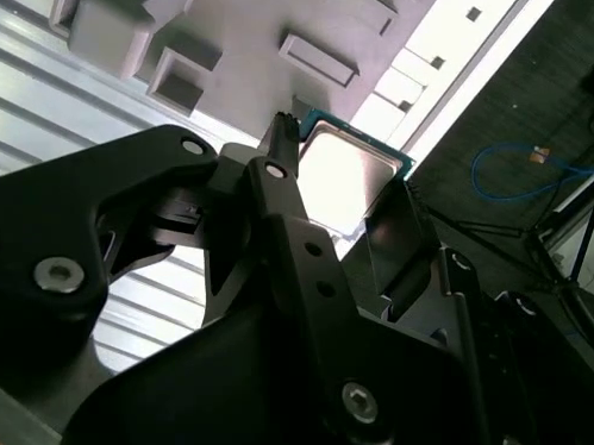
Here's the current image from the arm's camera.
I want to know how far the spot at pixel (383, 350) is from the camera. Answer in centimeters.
Roughly 8.2 cm
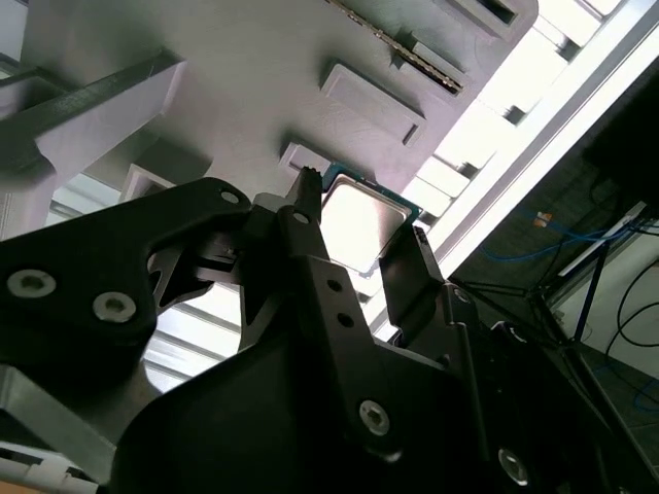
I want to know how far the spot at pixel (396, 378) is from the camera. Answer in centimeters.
Roughly 8.2 cm
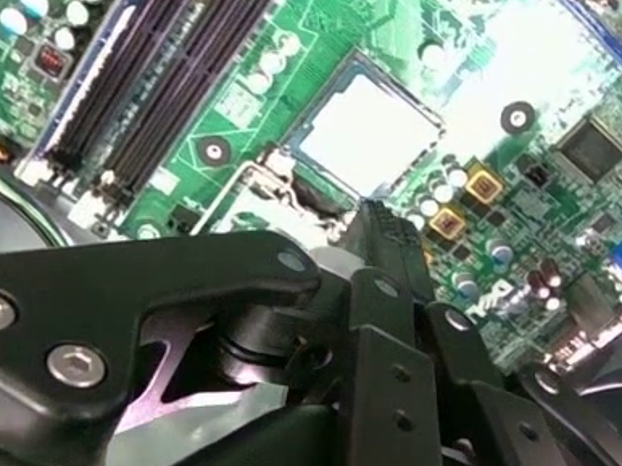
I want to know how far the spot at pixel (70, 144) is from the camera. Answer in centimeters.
Roughly 22.2 cm
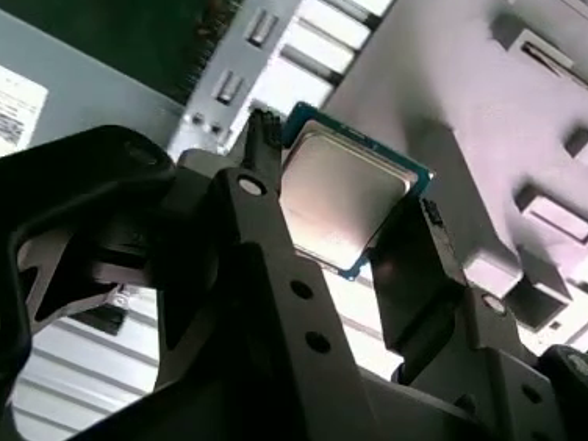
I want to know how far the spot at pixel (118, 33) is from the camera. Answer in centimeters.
Roughly 23.5 cm
